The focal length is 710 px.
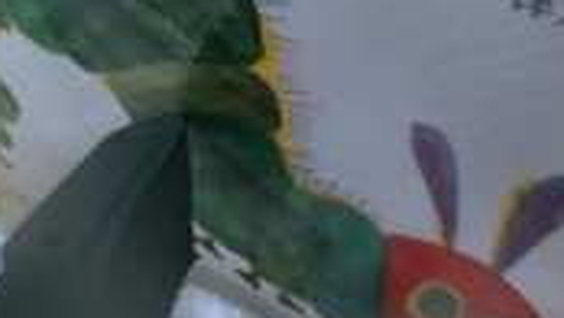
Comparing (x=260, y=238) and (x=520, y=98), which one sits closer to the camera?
(x=520, y=98)

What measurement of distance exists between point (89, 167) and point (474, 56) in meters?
0.048

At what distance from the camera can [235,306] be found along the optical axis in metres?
0.152

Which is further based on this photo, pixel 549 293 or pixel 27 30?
pixel 27 30

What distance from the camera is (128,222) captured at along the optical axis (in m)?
0.076

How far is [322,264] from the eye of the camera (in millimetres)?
115

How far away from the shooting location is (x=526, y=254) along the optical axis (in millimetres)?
68

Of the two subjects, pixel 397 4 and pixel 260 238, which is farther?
pixel 260 238

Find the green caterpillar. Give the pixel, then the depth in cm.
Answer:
(205,131), 8.7 cm

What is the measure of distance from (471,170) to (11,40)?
0.075 metres

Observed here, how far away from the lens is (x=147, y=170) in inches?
3.24

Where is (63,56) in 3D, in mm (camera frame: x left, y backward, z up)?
(28, -94, 13)

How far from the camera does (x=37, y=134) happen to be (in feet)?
0.442

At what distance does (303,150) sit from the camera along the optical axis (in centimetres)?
7.8

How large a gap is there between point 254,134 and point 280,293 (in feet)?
0.189

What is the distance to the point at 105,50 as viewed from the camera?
0.087 metres

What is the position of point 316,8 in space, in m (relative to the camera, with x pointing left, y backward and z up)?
(-0.003, -0.060, 0.013)

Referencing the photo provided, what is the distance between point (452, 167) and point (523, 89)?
13mm
